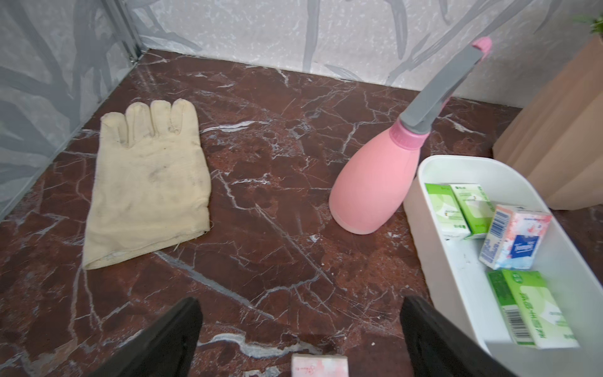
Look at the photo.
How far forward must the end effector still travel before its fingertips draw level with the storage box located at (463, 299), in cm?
Estimated 7.0 cm.
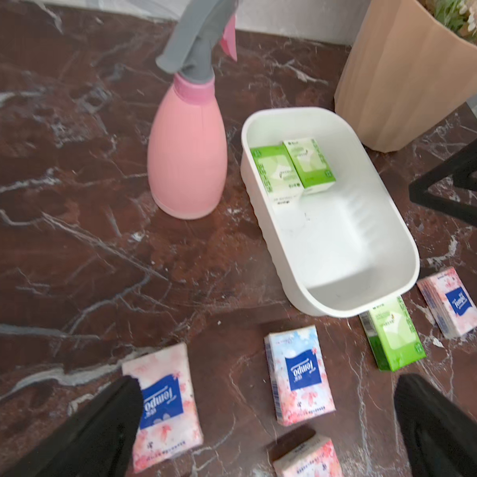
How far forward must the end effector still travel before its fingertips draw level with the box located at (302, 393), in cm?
Estimated 9.8 cm.
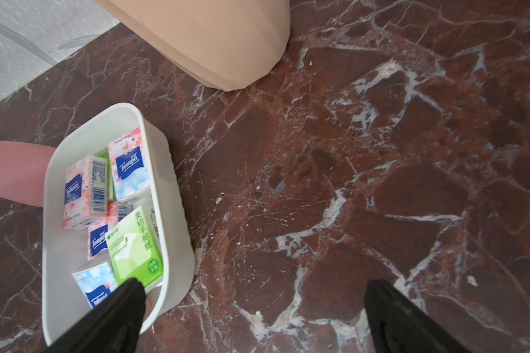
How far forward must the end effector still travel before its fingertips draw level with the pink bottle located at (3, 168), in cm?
Estimated 19.3 cm.
